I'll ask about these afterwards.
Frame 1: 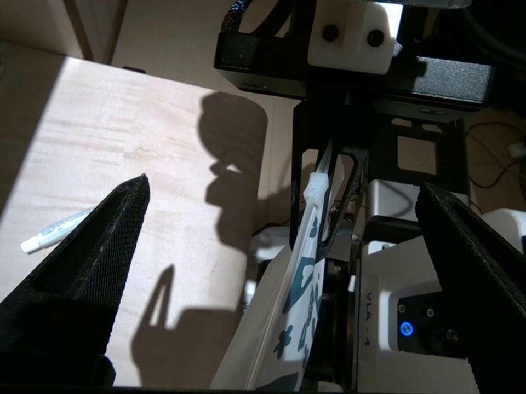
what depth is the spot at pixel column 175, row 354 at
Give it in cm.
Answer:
27.8
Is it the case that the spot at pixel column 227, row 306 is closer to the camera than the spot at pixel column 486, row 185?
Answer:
yes
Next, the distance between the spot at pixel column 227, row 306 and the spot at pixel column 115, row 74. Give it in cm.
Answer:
24.7
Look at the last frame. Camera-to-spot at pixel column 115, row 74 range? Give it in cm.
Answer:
34.8
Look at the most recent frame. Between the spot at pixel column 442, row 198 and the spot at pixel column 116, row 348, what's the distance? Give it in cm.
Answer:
25.9
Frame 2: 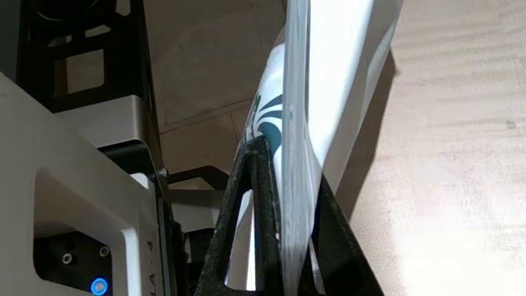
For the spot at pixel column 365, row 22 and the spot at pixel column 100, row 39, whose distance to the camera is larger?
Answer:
spot at pixel column 100, row 39
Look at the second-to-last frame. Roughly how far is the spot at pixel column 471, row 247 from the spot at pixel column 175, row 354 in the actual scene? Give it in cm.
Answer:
25.1
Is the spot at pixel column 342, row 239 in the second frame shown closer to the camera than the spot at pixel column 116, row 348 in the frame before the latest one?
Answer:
yes
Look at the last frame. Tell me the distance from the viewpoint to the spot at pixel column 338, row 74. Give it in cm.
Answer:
11.5
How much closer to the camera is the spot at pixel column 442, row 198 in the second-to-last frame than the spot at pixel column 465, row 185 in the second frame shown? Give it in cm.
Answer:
16.1
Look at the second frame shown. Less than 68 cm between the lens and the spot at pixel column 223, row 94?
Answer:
no
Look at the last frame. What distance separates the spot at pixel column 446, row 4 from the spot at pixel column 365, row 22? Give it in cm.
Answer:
23.3
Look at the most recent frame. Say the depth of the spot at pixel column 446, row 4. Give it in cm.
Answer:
32.2
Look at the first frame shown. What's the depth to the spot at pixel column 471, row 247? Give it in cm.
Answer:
9.1
